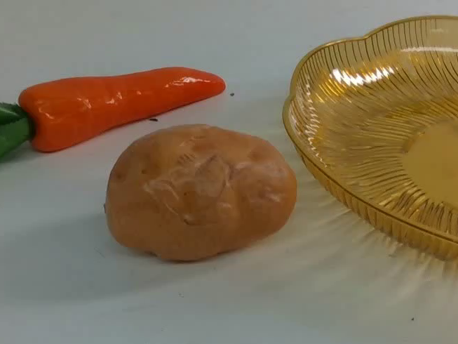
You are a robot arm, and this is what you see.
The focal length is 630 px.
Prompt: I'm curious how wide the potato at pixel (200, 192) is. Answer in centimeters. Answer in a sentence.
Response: The estimated width of the potato at pixel (200, 192) is 9.1cm.

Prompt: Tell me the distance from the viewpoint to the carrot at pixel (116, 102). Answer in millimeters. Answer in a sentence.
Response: Seen from the camera, the carrot at pixel (116, 102) lies at a depth of 405mm.

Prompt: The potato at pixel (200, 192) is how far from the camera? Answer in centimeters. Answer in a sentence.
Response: The z-distance from the camera to the potato at pixel (200, 192) is 28.3cm.

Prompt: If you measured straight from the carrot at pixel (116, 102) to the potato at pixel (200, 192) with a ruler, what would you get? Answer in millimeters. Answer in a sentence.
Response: The carrot at pixel (116, 102) and the potato at pixel (200, 192) are 150mm apart.

